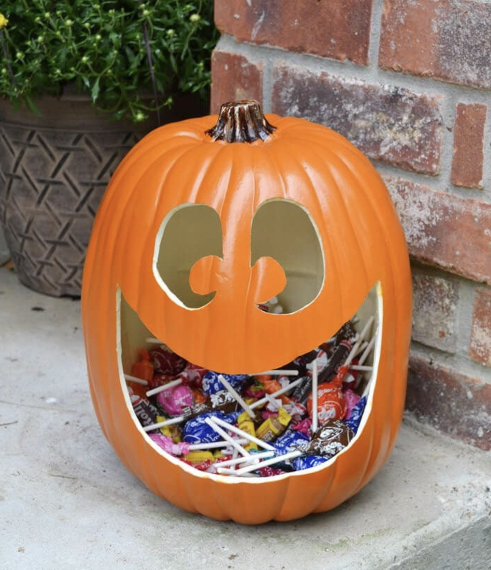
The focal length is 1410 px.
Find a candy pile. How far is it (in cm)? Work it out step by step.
Pixel: (254, 407)
Opposite edges: (137, 416), (365, 399)
Apparent span = sqrt((365 - 137)^2 + (416 - 399)^2) = 229 px
True span ≈ 21.3 cm
Depth = focal length * true span / apparent span = 1410 * 21.3 / 229 = 131.1 cm
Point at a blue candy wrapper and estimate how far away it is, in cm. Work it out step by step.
Pixel: (203, 429)
Opposite edges: (182, 437), (241, 410)
Apparent span = sqrt((241 - 182)^2 + (437 - 410)^2) = 65 px
True span ≈ 5.8 cm
Depth = focal length * true span / apparent span = 1410 * 5.8 / 65 = 125.8 cm
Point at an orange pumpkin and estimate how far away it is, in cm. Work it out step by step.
Pixel: (230, 264)
Opposite edges: (236, 104), (258, 520)
Apparent span = sqrt((258 - 236)^2 + (520 - 104)^2) = 417 px
True span ≈ 35.2 cm
Depth = focal length * true span / apparent span = 1410 * 35.2 / 417 = 119.0 cm
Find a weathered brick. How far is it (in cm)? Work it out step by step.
Pixel: (364, 115)
Opposite edges: (273, 78), (441, 143)
Apparent span = sqrt((441 - 273)^2 + (143 - 78)^2) = 180 px
True span ≈ 16.8 cm
Depth = focal length * true span / apparent span = 1410 * 16.8 / 180 = 131.6 cm
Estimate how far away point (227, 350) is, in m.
1.153
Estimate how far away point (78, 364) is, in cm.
149.7
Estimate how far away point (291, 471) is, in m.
1.220
